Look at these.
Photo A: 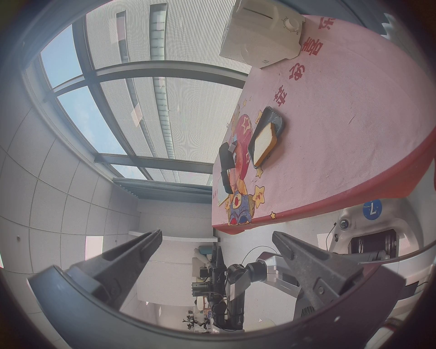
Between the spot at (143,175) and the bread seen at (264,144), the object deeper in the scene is the spot at (143,175).
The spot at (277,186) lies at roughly 24 cm from the camera.
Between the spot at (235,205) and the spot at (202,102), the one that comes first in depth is the spot at (235,205).
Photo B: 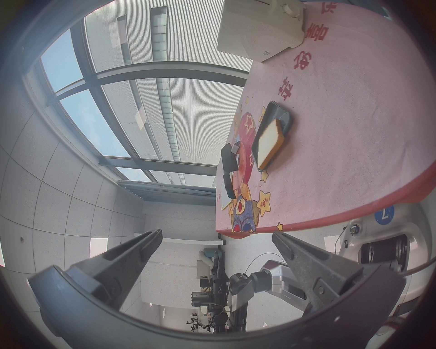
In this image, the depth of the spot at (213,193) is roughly 250 cm.
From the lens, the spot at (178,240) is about 315 cm away.
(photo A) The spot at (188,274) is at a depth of 322 cm.
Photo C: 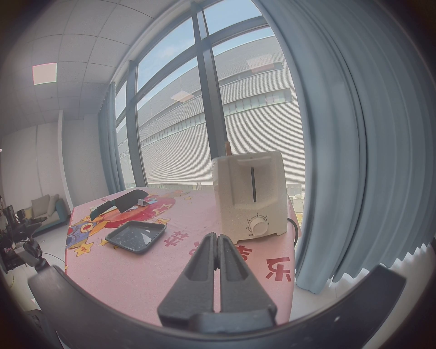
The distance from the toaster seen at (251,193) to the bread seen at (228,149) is 13 cm.
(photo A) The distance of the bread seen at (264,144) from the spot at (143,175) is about 273 cm.
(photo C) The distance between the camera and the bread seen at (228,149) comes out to 27 cm.
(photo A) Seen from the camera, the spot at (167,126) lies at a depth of 117 cm.
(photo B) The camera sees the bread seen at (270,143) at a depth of 22 cm.
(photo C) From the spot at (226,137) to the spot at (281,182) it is 72 cm.
